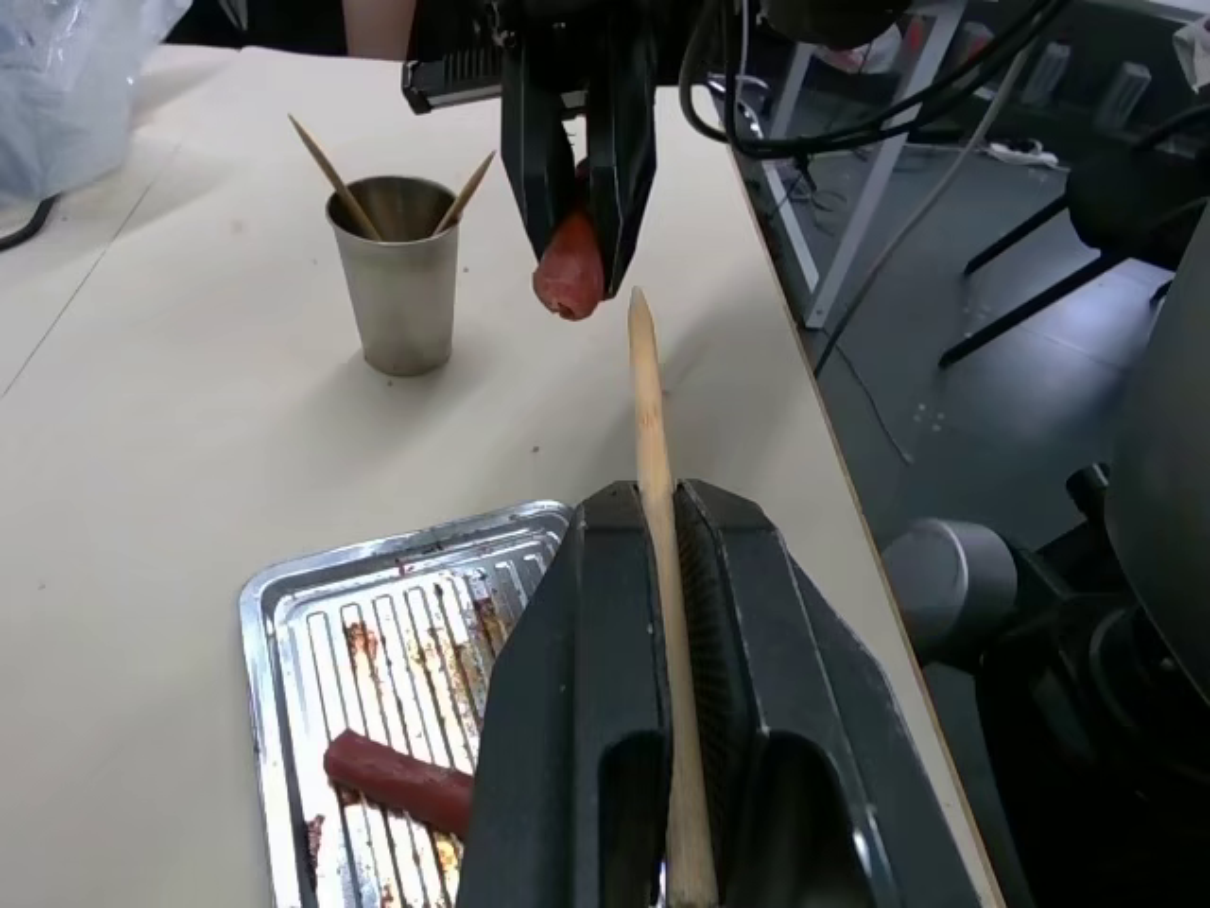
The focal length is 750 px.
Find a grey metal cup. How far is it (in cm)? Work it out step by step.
Location: (401, 279)
Edge pixels: (384, 177), (423, 372)
Apparent size = sqrt((423 - 384)^2 + (372 - 177)^2) = 199 px
True size: about 9.7 cm
Distance = focal length * true size / apparent size = 750 * 9.7 / 199 = 36.6 cm
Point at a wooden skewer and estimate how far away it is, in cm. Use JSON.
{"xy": [691, 859], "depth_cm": 6.6}
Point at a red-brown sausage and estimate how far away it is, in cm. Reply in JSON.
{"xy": [430, 793], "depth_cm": 23.0}
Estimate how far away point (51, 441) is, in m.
0.33
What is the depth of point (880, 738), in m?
0.06
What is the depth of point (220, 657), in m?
0.27
